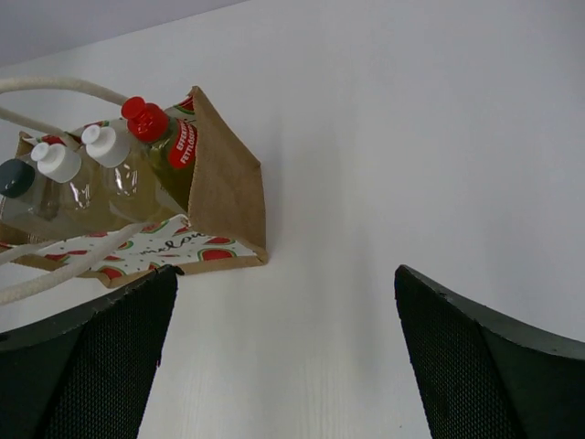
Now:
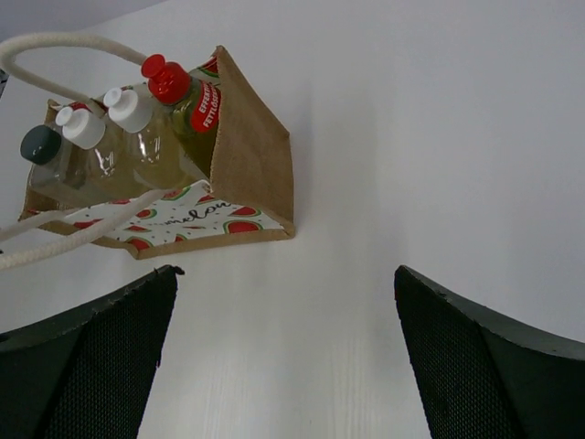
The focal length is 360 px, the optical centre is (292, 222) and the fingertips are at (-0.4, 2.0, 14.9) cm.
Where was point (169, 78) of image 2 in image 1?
[148, 119]
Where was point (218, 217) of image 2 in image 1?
[193, 246]
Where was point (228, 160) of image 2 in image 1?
[205, 194]
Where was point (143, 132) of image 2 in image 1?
[120, 167]
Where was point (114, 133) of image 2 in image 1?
[90, 167]
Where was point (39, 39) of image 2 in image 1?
[21, 83]
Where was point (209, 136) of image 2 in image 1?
[186, 172]
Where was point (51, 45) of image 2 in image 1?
[32, 88]
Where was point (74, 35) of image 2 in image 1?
[54, 78]
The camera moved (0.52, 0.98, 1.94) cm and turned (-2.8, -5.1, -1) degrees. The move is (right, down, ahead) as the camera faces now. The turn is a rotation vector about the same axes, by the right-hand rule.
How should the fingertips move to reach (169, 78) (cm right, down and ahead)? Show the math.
Match in image 1: (148, 119)
Lens distortion: small
Without the rotation = (148, 119) rotated by (2.8, 5.1, 1) degrees = (184, 101)
Shift in y = 101 - 78 = 23 px
Pixels from centre = 101 - 222 = -121 px
Depth = (focal length * move down - pixels from centre * move ahead) / shift = (360 * 0.98 - (-121) * 1.94) / 23 = (352.8 - (-234.74)) / 23 = 587.54 / 23 = 25.5 cm
Right of the camera: about -8.9 cm
Down from the camera: about -10.4 cm
From the fingertips = (right, down, depth) - fingertips = (-8.9, -10.4, 25.5) - (-0.4, 2.0, 14.9) = (-8.5, -12.4, 10.6) cm
Would closing now pinch that exact spot? no
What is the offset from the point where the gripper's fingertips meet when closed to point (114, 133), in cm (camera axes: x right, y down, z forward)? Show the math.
Match in image 1: (90, 167)
Lens distortion: small
Without the rotation = (90, 167) rotated by (2.8, 5.1, 1) degrees = (130, 149)
Shift in x = 130 - 114 = 16 px
Pixels from centre = 130 - 292 = -162 px
Depth = (focal length * move right - pixels from centre * move ahead) / shift = (360 * 0.52 - (-162) * 1.94) / 16 = (187.2 - (-314.28)) / 16 = 501.48 / 16 = 31.3 cm
Right of the camera: about -15.6 cm
Down from the camera: about -7.9 cm
From the fingertips = (right, down, depth) - fingertips = (-15.6, -7.9, 31.3) - (-0.4, 2.0, 14.9) = (-15.2, -9.9, 16.4) cm
Would closing now pinch that exact spot? no
